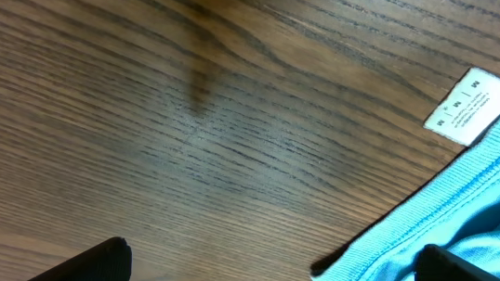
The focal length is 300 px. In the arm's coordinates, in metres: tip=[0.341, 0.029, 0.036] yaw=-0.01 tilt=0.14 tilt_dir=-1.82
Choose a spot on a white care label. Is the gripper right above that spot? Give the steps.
White care label: at (481, 95)
Where the gripper would land: (277, 166)
Gap right in the image ~ 0.075 m
Gap up in the image ~ 0.037 m
Image right, in the arm's axes = (cos(yaw), sin(yaw)) = (cos(-0.01), sin(-0.01)) = (1.000, -0.010)
Image up, in the arm's axes = (-sin(yaw), cos(yaw)) = (0.010, 1.000)
Move = gap right * image right + gap up * image up = 0.075 * (1.000, -0.010) + 0.037 * (0.010, 1.000) = (0.075, 0.036) m
Target = tip + move = (0.341, 0.029) + (0.075, 0.036) = (0.416, 0.065) m
Length of the move = sqrt(0.075**2 + 0.036**2) = 0.083 m
Lined up (within 0.02 m)? 0.083 >= 0.02, so no
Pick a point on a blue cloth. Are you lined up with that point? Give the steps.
Blue cloth: at (490, 210)
Where the gripper would land: (277, 166)
Gap right in the image ~ 0.100 m
Gap up in the image ~ -0.020 m
Image right, in the arm's axes = (cos(yaw), sin(yaw)) = (cos(-0.01), sin(-0.01)) = (1.000, -0.010)
Image up, in the arm's axes = (-sin(yaw), cos(yaw)) = (0.010, 1.000)
Move = gap right * image right + gap up * image up = 0.100 * (1.000, -0.010) + (-0.020) * (0.010, 1.000) = (0.100, -0.021) m
Target = tip + move = (0.341, 0.029) + (0.100, -0.021) = (0.441, 0.008) m
Length of the move = sqrt(0.100**2 + (-0.021)**2) = 0.102 m
Lined up (within 0.02 m)? 0.102 >= 0.02, so no
